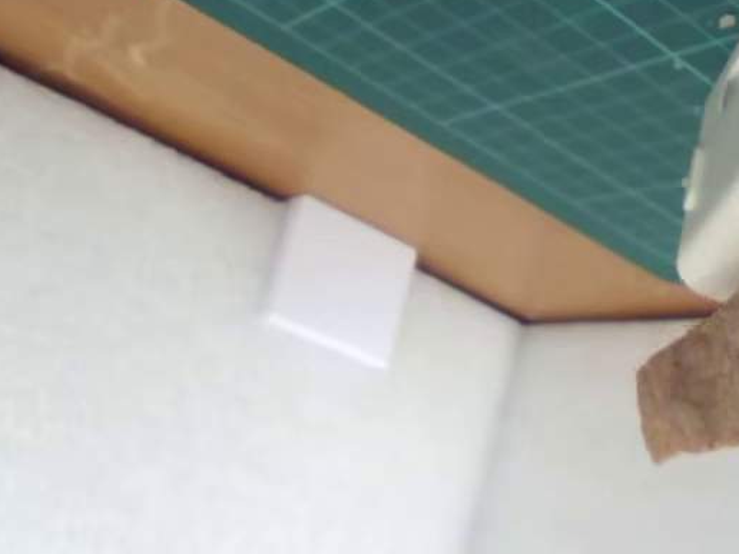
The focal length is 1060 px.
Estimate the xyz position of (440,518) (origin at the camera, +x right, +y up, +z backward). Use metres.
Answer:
(0.037, -0.128, -0.564)

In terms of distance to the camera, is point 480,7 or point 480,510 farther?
point 480,510

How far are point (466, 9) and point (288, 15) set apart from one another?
2.51 inches

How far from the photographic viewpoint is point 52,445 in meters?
0.445

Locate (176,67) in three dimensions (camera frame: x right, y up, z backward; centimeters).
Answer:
(-7.5, 8.2, -41.3)

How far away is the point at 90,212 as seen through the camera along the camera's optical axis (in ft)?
1.518

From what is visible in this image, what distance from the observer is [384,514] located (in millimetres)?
544

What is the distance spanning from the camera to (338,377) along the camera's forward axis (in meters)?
0.534

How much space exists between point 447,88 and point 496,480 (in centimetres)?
27.9

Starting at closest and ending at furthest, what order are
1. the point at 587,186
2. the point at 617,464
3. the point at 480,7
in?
the point at 480,7
the point at 587,186
the point at 617,464

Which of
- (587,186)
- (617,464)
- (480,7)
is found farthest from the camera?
(617,464)

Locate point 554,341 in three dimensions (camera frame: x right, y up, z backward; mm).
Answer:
(103, -36, -594)

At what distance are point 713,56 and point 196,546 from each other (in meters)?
0.309

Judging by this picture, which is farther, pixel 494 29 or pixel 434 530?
pixel 434 530

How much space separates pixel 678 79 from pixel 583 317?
271mm

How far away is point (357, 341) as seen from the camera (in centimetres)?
53.4

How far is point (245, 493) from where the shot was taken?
1.634 feet

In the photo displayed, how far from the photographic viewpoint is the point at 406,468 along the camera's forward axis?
1.817ft

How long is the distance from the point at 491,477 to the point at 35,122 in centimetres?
30.5

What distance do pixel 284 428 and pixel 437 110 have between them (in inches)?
7.69

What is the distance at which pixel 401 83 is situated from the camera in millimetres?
374

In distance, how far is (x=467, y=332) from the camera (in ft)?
1.930

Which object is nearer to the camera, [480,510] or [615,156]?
[615,156]
